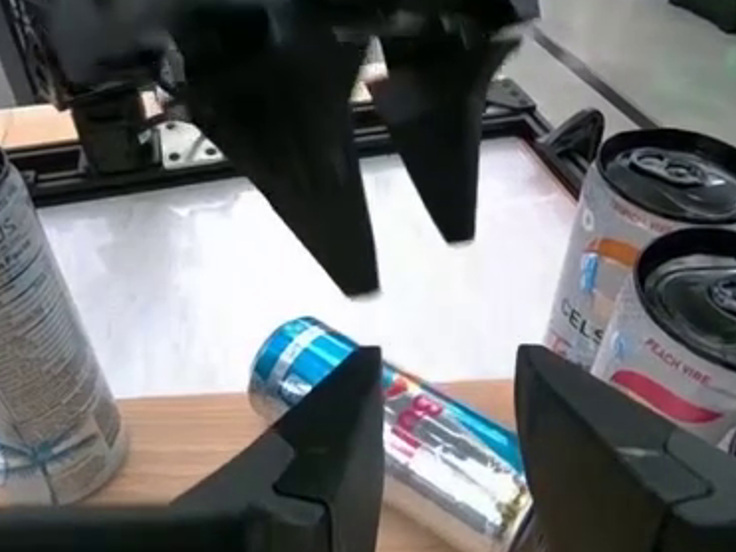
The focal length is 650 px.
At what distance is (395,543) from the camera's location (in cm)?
27.4

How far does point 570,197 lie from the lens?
1.715ft

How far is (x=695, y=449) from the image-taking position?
2.66 inches

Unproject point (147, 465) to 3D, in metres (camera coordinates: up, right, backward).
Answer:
(-0.088, -0.102, -0.302)

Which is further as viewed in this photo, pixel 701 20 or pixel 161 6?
pixel 701 20

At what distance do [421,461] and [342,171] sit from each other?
130mm

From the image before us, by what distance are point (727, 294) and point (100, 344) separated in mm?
370

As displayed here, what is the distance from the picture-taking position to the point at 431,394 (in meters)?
0.27

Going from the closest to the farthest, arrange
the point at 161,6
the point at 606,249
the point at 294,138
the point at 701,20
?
1. the point at 161,6
2. the point at 294,138
3. the point at 606,249
4. the point at 701,20

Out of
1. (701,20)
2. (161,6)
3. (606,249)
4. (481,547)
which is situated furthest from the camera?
(701,20)

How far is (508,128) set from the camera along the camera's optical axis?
58.8 centimetres

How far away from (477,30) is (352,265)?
104mm

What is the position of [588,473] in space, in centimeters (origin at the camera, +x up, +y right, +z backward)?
(-2.4, 2.7, -7.6)

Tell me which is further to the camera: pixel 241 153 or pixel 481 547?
pixel 481 547

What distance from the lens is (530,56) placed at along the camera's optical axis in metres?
2.50

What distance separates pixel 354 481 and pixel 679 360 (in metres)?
0.11

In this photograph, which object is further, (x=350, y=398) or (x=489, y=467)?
(x=489, y=467)

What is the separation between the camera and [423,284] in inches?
17.76

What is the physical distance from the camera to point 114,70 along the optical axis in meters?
0.16

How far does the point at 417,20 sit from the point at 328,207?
0.216ft

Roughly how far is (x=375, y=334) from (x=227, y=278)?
0.392 feet

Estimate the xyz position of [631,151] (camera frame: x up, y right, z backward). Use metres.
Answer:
(0.041, 0.088, -0.210)

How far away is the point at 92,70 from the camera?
6.34 inches
